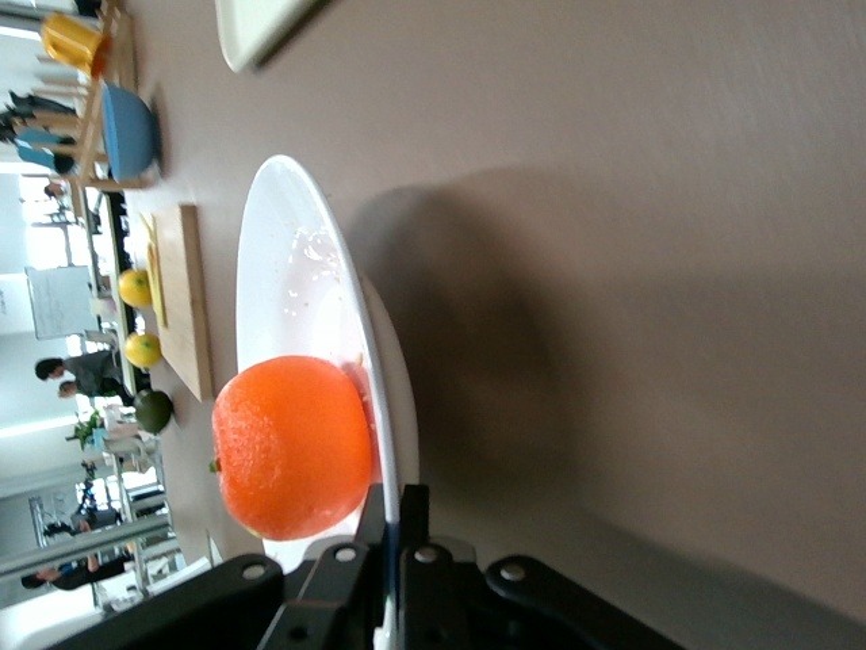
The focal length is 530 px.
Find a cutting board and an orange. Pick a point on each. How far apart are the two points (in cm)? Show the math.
Cutting board: pixel (184, 344), depth ≈ 68.6 cm
Orange: pixel (292, 446), depth ≈ 18.2 cm
Gap across the image ≈ 28.2 cm
Depth gap = 68.6 - 18.2 = 50.4 cm
Total distance = √(gap across the image² + depth gap²) = √(28.2² + 50.4²) = 57.8 cm
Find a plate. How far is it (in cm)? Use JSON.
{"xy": [305, 304], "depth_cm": 25.9}
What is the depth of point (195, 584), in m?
0.106
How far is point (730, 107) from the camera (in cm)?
11.7
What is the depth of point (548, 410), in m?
0.175
